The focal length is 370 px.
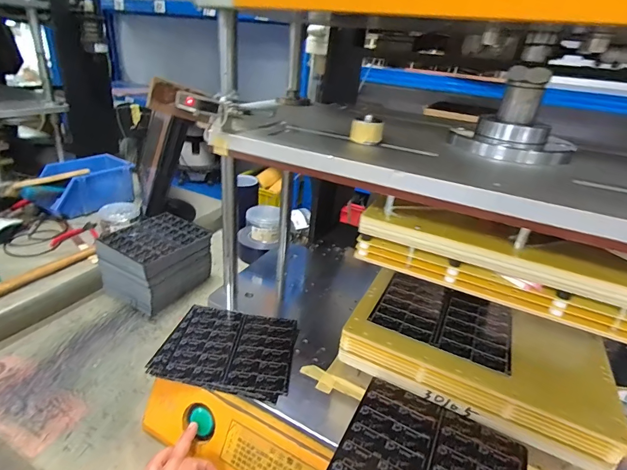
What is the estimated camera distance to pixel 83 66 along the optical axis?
898 mm

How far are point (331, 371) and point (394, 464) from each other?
6.24 inches

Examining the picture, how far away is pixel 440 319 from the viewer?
48.5 centimetres

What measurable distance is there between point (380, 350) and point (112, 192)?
0.846 m

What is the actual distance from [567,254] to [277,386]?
350 millimetres

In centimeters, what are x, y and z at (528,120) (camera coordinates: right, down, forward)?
(24.1, -12.9, 42.8)

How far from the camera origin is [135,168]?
1019 mm

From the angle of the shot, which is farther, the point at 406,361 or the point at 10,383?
the point at 10,383

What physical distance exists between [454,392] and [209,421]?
11.60 inches

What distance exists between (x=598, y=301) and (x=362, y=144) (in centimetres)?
26.2

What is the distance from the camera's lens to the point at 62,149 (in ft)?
3.211

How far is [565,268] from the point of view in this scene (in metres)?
0.343

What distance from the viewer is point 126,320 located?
25.75 inches

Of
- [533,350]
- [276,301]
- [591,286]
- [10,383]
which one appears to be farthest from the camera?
[276,301]

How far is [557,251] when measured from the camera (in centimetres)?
35.3

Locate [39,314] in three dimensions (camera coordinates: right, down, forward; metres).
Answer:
(-0.508, 0.147, 0.668)

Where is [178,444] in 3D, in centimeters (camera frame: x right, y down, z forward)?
(-15.8, 24.5, 42.9)

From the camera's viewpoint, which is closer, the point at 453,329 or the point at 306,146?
the point at 306,146

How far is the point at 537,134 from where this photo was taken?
423mm

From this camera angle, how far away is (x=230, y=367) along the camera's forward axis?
0.488 metres

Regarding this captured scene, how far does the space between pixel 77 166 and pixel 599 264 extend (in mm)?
1057

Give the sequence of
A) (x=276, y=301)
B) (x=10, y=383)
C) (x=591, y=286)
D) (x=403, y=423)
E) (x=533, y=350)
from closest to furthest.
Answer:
(x=591, y=286)
(x=403, y=423)
(x=533, y=350)
(x=10, y=383)
(x=276, y=301)

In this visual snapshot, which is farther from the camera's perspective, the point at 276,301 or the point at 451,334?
the point at 276,301
